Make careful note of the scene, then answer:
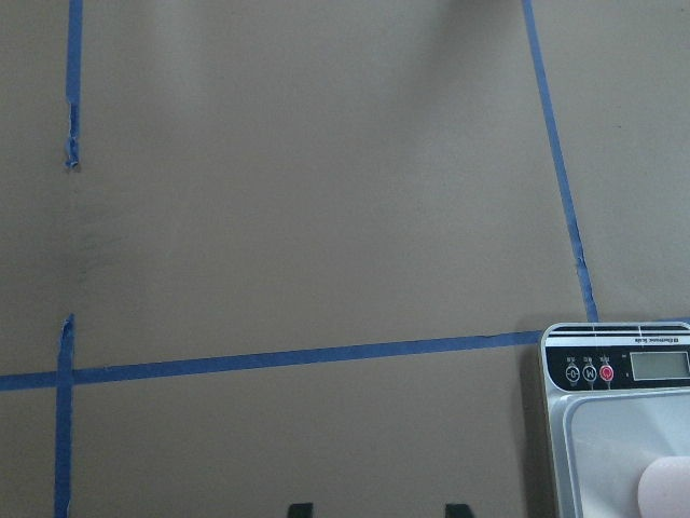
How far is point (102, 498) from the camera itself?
0.317m

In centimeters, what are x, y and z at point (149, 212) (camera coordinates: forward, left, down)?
(36.5, 14.3, -3.6)

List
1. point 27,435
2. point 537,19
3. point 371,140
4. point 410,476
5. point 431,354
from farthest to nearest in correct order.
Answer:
point 537,19
point 371,140
point 431,354
point 410,476
point 27,435

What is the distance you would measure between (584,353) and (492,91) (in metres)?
0.239

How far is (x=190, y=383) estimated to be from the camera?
0.344 m

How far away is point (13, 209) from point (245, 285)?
0.167m

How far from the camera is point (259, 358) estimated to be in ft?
1.170

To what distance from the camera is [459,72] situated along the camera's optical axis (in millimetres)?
448

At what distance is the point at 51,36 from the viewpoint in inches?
15.00

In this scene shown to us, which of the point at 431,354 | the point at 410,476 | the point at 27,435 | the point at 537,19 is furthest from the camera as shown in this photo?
the point at 537,19

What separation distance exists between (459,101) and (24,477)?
16.87 inches

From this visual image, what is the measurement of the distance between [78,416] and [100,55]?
26.6 cm

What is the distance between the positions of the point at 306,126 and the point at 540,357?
0.843ft

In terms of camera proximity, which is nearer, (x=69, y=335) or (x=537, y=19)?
(x=69, y=335)

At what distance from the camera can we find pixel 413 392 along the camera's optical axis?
373 mm

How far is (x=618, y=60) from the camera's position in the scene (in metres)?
0.489

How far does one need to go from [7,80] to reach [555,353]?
457 millimetres

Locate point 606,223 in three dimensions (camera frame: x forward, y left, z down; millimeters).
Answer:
(442, -230, -34)

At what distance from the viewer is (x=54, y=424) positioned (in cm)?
32.2

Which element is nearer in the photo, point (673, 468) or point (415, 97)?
point (673, 468)

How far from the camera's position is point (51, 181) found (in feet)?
1.169

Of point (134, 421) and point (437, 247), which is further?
point (437, 247)

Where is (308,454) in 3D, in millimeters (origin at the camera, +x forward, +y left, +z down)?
(348, 25, 134)
